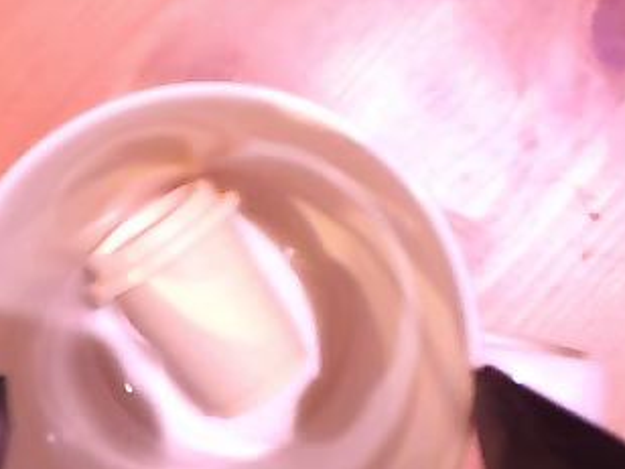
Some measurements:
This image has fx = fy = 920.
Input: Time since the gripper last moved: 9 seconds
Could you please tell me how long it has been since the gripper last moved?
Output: 9 seconds.
Input: depth of the spot at column 577, row 3
Output: It's roughly 0.222 meters from the lens.
Input: From where this photo was taken, how far away is the spot seen at column 406, row 238?
Output: Roughly 0.151 meters.
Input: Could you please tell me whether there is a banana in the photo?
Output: No, there is no banana in view.
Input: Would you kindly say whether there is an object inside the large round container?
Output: Yes, there is.
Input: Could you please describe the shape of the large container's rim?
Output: Round, like a circle.
